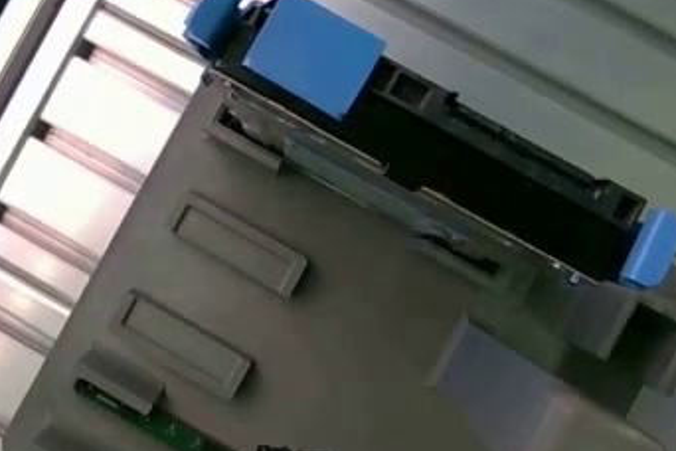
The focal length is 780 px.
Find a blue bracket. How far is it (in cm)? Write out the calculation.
Pixel: (663, 234)
Opposite edges: (638, 288), (671, 212)
Apparent size = sqrt((671 - 638)^2 + (288 - 212)^2) = 83 px
Actual size: about 1.8 cm
Depth = focal length * actual size / apparent size = 780 * 1.8 / 83 = 16.9 cm
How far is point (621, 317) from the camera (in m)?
0.28
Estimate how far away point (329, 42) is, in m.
0.17
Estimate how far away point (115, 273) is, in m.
0.32
